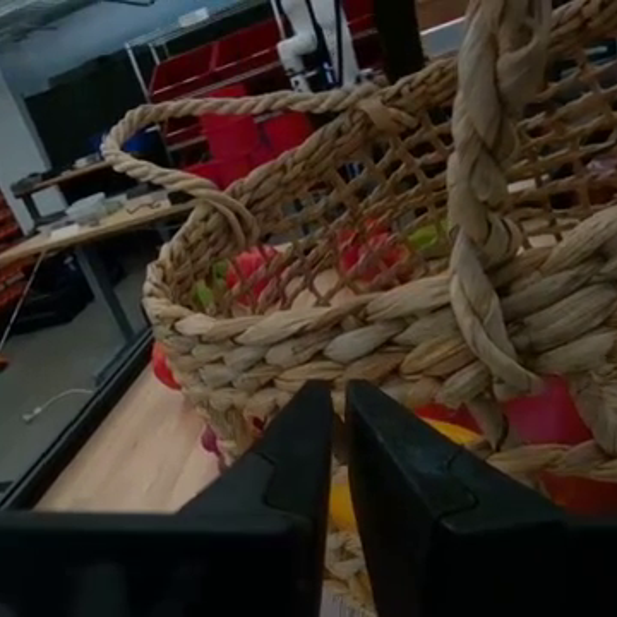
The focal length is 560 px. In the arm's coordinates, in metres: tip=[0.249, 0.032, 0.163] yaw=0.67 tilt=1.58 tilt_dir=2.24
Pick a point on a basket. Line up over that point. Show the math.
Basket: pixel (429, 326)
Spot straight below the gripper: (347, 409)
Error right in the image ≈ 0.020 m
Error up in the image ≈ 0.007 m
Image right, in the arm's axes = (cos(yaw), sin(yaw)) = (cos(0.67), sin(0.67)) = (0.784, 0.621)
Image up, in the arm's axes = (-sin(yaw), cos(yaw)) = (-0.621, 0.784)
Move = error right · image right + error up · image up = 0.020 · (0.784, 0.621) + 0.007 · (-0.621, 0.784) = (0.011, 0.018) m
New position = tip + move = (0.249, 0.032) + (0.011, 0.018) = (0.260, 0.050) m
Length of the move = √(0.011² + 0.018²) = 0.021 m
Lined up to begin with (within 0.02 m)? 0.021 ≥ 0.02, so no
